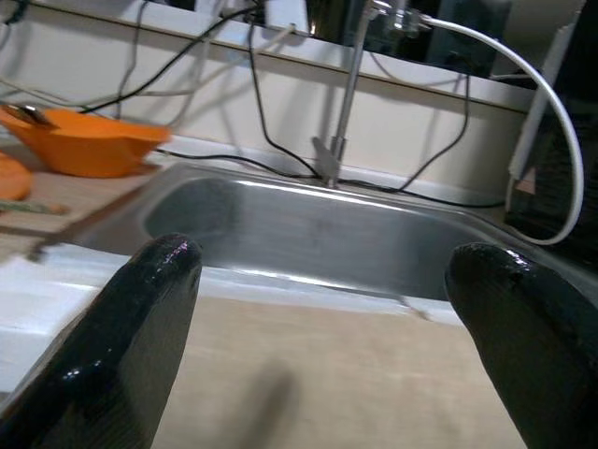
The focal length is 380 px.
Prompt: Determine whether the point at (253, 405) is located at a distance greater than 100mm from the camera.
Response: Yes

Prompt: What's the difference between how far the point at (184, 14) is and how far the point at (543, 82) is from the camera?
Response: 180mm

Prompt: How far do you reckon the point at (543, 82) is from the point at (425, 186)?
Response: 328mm

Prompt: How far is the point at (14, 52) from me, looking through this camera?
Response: 614mm

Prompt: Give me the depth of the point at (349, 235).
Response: 638mm

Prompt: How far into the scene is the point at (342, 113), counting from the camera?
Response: 625mm

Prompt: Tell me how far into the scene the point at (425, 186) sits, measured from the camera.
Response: 724mm

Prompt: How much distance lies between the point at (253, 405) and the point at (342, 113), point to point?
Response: 536mm

